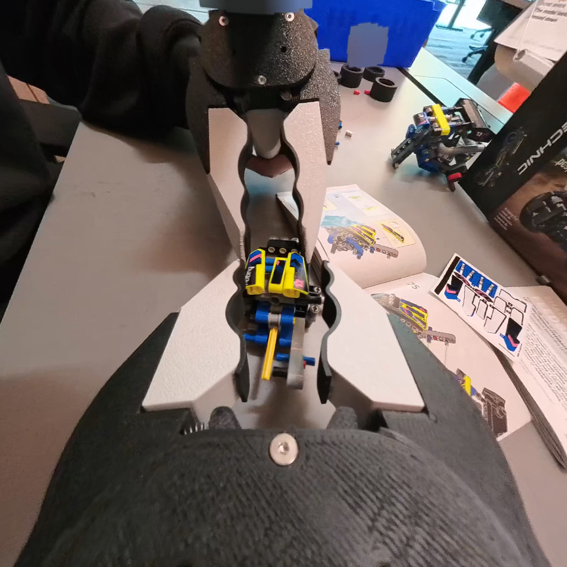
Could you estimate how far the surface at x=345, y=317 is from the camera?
90 millimeters
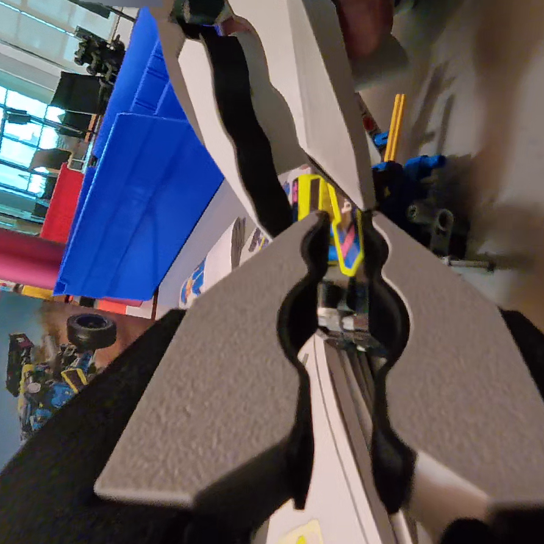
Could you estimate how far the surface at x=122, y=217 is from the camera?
501 millimeters
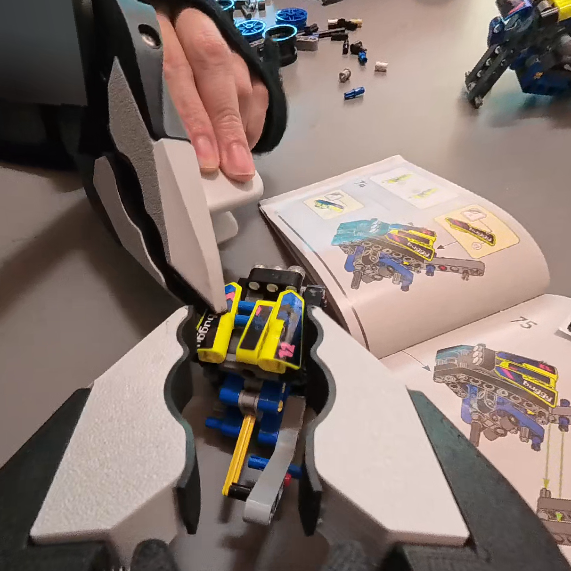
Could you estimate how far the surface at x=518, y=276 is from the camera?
199 millimeters
